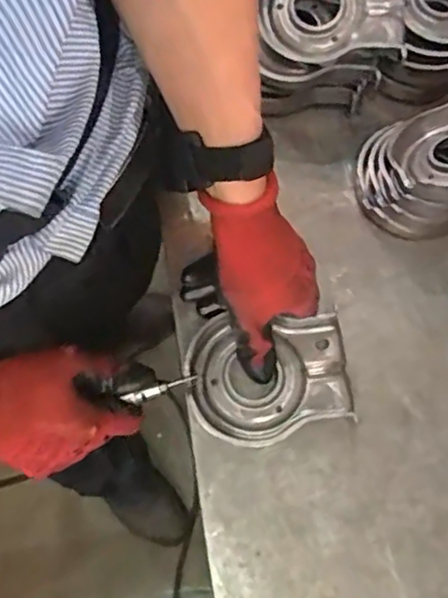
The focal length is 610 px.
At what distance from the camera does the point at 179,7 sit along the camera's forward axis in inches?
11.78

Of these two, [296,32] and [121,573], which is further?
[121,573]

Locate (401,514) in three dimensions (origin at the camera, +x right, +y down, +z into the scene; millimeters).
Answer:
(132, 159, 456)

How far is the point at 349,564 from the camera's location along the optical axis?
0.44 meters

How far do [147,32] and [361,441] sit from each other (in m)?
0.33

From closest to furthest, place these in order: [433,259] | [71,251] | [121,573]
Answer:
1. [71,251]
2. [433,259]
3. [121,573]

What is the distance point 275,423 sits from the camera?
0.46 metres

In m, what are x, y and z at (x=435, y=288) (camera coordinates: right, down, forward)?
(0.177, -0.010, 0.505)

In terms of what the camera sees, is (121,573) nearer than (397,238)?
No

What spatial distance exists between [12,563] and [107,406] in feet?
2.76

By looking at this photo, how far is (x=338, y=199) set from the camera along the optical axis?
0.53 metres

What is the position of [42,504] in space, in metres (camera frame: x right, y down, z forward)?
(-0.332, 0.374, 1.148)

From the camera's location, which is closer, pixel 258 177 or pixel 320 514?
pixel 258 177

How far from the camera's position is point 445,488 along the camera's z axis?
1.512 feet

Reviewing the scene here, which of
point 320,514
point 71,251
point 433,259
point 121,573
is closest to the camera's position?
point 71,251

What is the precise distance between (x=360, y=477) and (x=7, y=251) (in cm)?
30.1

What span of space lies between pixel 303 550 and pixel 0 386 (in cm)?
24.2

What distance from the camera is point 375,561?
44.5 centimetres

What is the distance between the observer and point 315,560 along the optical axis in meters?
0.44

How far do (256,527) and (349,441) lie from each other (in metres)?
0.10

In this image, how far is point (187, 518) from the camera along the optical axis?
44.97 inches

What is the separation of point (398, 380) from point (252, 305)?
0.489ft

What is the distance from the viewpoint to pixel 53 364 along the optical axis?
43.5cm
